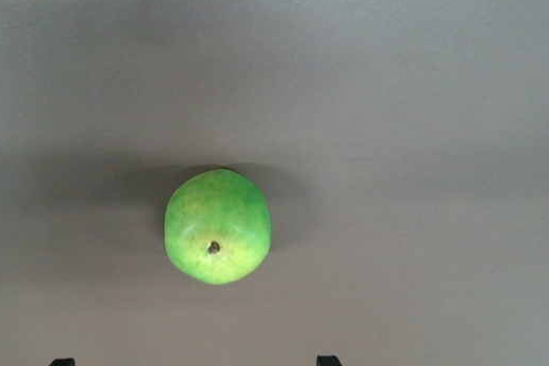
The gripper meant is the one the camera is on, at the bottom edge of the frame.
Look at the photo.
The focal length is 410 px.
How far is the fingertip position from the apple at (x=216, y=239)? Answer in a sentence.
Measured from the fingertips, the apple at (x=216, y=239) is 4.5 inches away.

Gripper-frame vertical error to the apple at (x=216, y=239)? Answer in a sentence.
For the arm to point straight at the apple at (x=216, y=239), its up/down shift in the gripper frame is 1.2 inches up.

